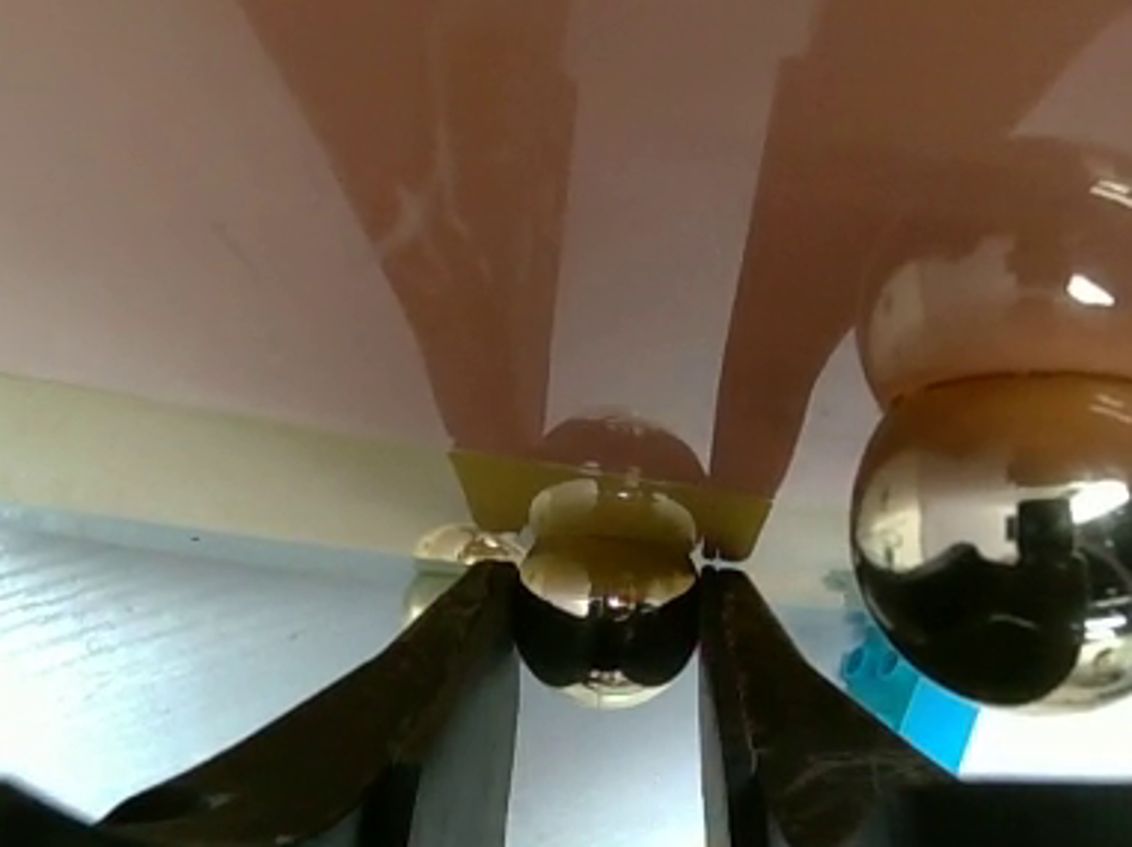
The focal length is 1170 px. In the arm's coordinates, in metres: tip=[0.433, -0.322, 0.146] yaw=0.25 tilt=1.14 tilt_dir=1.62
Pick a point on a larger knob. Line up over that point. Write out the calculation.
Larger knob: at (1041, 536)
Going straight down, the gripper lands at: (610, 594)
Gap right in the image ≈ 0.002 m
Gap up in the image ≈ -0.004 m
Image right, in the arm's axes = (cos(yaw), sin(yaw)) = (cos(0.25), sin(0.25)) = (0.969, 0.247)
Image up, in the arm's axes = (-sin(yaw), cos(yaw)) = (-0.247, 0.969)
Move = gap right · image right + gap up · image up = 0.002 · (0.969, 0.247) + (-0.004) · (-0.247, 0.969) = (0.003, -0.003) m
Goal = tip + move = (0.433, -0.322) + (0.003, -0.003) = (0.436, -0.325) m
Length of the move = √(0.003² + (-0.003)²) = 0.004 m
Lined up already (within 0.02 m)? 0.004 < 0.02, so yes
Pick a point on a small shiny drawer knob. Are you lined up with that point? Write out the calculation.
Small shiny drawer knob: at (607, 586)
Going straight down, the gripper lands at: (610, 594)
Gap right in the image ≈ -0.004 m
Gap up in the image ≈ -0.001 m
Image right, in the arm's axes = (cos(yaw), sin(yaw)) = (cos(0.25), sin(0.25)) = (0.969, 0.247)
Image up, in the arm's axes = (-sin(yaw), cos(yaw)) = (-0.247, 0.969)
Move = gap right · image right + gap up · image up = -0.004 · (0.969, 0.247) + (-0.001) · (-0.247, 0.969) = (-0.004, -0.002) m
Goal = tip + move = (0.433, -0.322) + (-0.004, -0.002) = (0.429, -0.324) m
Length of the move = √((-0.004)² + (-0.002)²) = 0.004 m
Lined up (within 0.02 m)? 0.004 < 0.02, so yes
